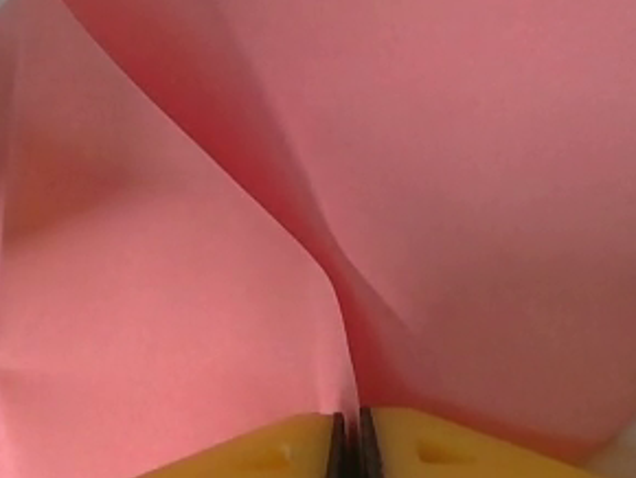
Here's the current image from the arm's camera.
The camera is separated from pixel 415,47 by 9.2 cm.
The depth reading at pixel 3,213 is 13.1 cm.
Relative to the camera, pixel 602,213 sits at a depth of 8.3 cm.
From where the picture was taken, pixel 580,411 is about 8.6 cm away.
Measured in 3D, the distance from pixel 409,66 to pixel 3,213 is 7.0 cm.
